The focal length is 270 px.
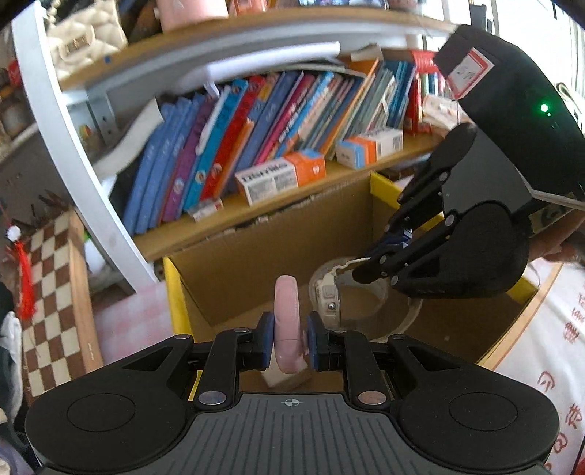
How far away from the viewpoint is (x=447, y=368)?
0.231 feet

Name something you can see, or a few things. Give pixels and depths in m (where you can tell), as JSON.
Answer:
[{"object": "chessboard box", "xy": [55, 292]}, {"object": "open cardboard box", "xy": [278, 234], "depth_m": 0.273}, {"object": "clear tape roll", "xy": [398, 318]}, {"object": "flat pink case", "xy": [287, 314], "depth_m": 0.146}, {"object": "watch", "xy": [329, 296], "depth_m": 0.254}, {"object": "bookshelf", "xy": [256, 215]}]

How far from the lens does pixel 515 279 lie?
8.6cm

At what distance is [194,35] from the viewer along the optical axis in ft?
0.796

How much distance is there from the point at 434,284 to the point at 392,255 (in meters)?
0.050

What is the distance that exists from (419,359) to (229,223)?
0.367m

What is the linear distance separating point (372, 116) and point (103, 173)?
0.485 meters

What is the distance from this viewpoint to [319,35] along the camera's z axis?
1.493 feet

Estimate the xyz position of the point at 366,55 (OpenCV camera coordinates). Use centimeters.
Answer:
(15.8, -42.6, 46.3)

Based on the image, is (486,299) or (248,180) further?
(248,180)

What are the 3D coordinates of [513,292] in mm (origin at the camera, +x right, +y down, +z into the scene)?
(167, 31, 156)

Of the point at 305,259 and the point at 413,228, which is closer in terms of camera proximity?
the point at 413,228

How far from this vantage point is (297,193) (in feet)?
1.419

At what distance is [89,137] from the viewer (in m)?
0.347

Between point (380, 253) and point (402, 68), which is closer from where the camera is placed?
point (380, 253)

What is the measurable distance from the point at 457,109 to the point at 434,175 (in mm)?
487

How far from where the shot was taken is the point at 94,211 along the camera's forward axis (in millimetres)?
283

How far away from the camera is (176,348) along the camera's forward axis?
0.277 feet
